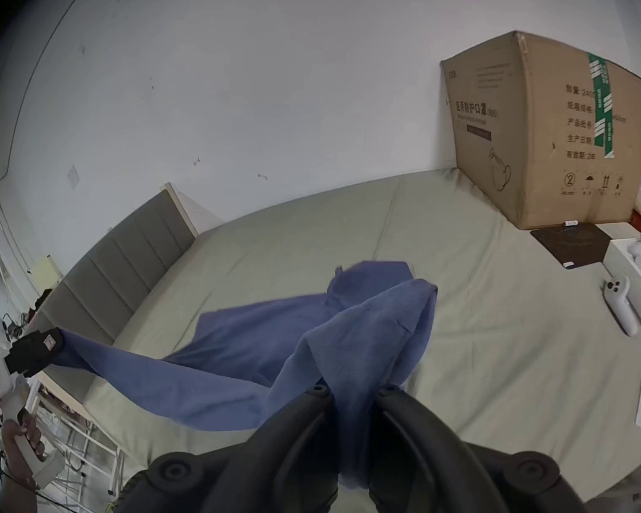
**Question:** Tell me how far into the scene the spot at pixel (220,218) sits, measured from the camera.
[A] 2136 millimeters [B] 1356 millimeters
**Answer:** B

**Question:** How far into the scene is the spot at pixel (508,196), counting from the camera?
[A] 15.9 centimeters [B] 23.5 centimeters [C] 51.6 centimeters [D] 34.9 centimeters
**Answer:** C

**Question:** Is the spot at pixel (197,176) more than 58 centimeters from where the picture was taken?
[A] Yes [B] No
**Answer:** A

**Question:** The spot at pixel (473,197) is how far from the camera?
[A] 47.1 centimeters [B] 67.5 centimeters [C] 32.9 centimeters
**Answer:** B

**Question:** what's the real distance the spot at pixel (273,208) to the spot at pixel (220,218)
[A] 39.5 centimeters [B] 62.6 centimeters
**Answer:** A

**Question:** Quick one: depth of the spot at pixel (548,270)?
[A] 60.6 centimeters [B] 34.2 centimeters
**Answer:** B

